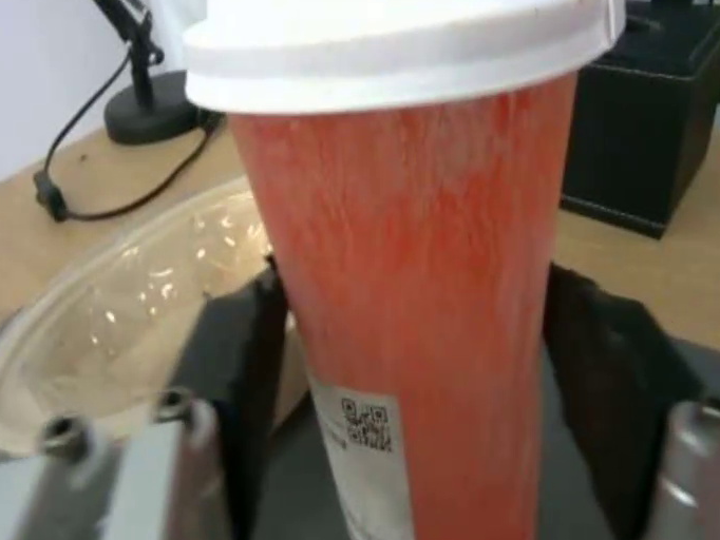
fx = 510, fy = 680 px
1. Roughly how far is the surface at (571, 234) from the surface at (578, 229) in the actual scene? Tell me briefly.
My estimate is 0.7 cm.
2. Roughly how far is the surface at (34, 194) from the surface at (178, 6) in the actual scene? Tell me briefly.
My estimate is 40.0 cm.
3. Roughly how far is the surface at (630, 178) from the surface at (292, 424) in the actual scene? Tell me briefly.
My estimate is 26.0 cm.
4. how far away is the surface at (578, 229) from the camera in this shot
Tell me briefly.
Depth: 37.0 cm.
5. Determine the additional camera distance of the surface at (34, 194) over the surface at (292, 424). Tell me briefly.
Estimated 27.5 cm.
